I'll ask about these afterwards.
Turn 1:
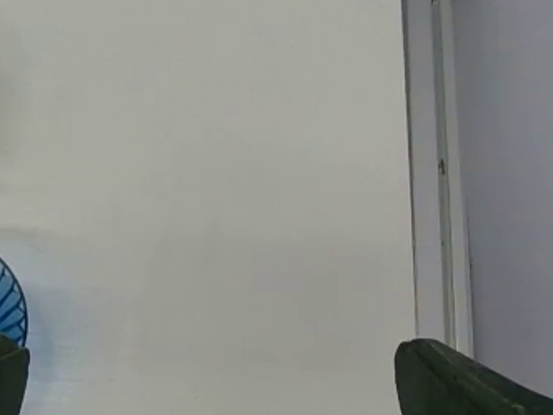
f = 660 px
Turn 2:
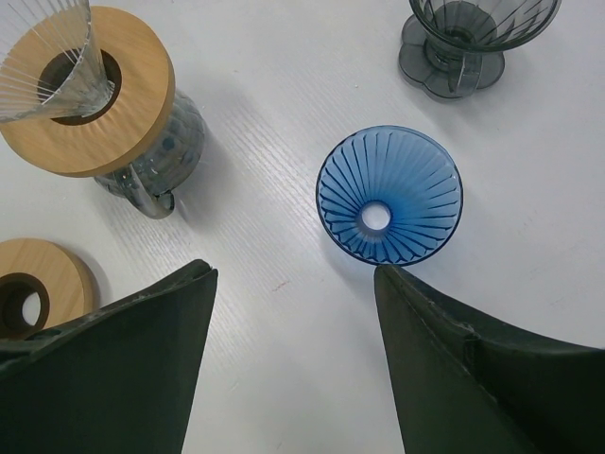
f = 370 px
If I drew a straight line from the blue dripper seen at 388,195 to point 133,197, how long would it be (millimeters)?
193 mm

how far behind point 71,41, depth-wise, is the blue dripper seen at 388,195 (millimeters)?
59 mm

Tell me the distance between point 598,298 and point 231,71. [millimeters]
372 mm

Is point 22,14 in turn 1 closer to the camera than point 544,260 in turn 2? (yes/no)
no

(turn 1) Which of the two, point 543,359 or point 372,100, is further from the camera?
point 372,100

